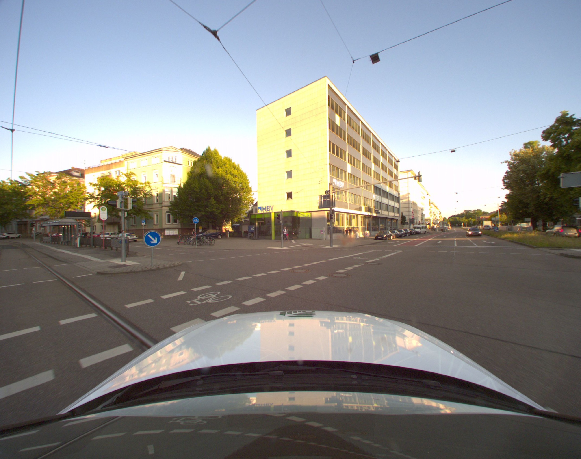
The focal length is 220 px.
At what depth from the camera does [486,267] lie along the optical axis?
324 inches

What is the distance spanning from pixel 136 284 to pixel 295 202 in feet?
92.8

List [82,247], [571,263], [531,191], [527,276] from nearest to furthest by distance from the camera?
1. [527,276]
2. [571,263]
3. [82,247]
4. [531,191]

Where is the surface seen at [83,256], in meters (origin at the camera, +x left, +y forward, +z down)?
(13.34, 13.73, 1.73)

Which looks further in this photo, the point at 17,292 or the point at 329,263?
the point at 329,263

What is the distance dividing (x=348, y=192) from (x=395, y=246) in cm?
1783

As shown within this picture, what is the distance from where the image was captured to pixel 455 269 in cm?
782

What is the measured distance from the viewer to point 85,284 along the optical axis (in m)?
6.53

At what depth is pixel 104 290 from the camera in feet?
19.0

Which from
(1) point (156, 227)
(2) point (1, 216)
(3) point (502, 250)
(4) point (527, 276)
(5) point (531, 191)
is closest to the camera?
(4) point (527, 276)

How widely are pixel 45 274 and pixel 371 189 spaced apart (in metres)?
47.7

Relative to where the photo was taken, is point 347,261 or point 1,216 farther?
point 1,216

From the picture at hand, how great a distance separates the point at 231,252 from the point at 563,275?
52.2 ft

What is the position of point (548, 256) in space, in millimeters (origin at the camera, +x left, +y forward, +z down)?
(-12475, 10669, 1394)

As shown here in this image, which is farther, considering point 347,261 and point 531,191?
point 531,191

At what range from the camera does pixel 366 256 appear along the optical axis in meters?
12.3

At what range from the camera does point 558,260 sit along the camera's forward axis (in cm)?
953

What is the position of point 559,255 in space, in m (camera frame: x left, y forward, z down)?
(-13.57, 11.14, 1.38)

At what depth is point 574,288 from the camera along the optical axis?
5191 mm

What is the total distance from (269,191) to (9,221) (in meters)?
72.2

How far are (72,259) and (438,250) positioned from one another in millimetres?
22634

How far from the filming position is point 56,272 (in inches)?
355

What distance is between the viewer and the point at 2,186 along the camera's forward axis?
55.4 meters
